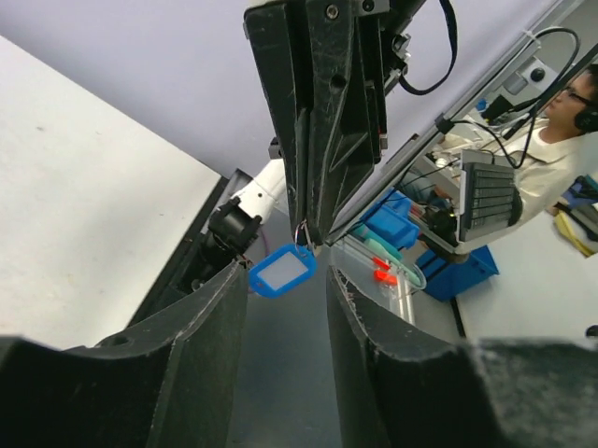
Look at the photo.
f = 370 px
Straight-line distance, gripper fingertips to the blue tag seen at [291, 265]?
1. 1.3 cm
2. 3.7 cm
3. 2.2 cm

2.

